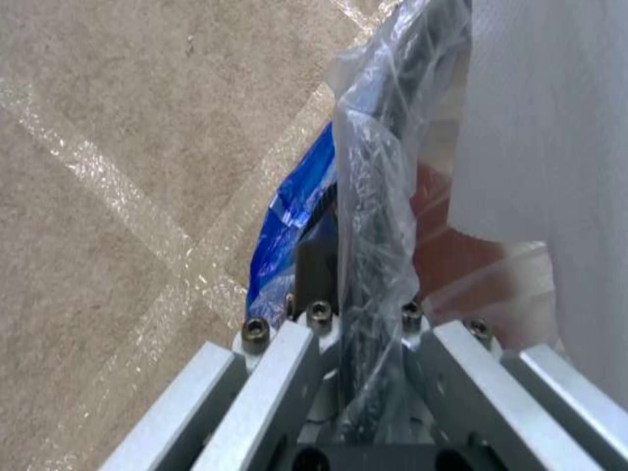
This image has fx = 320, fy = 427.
1. How far is it from pixel (80, 167) over to pixel (220, 44)?
(A) 0.03 m
(B) 0.07 m
(C) 0.27 m
(D) 0.13 m
C
2. Distance of pixel (125, 352) from camera < 0.7 m?
(A) Yes
(B) No
A
3. Depth-wise, pixel (50, 290) or pixel (80, 167): which comes first?
(A) pixel (50, 290)
(B) pixel (80, 167)
A
